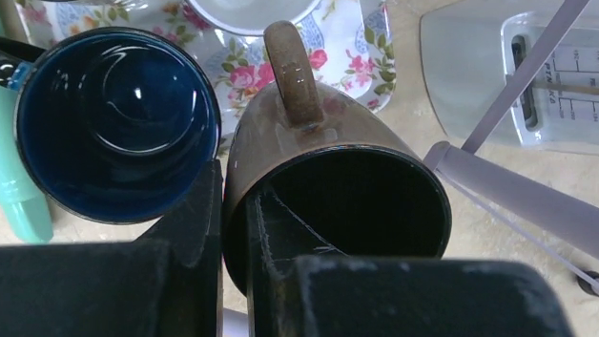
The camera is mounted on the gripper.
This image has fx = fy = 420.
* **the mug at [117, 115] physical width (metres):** 0.088
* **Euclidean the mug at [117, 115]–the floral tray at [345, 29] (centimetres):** 15.8
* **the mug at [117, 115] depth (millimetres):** 262
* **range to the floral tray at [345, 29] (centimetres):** 27.3
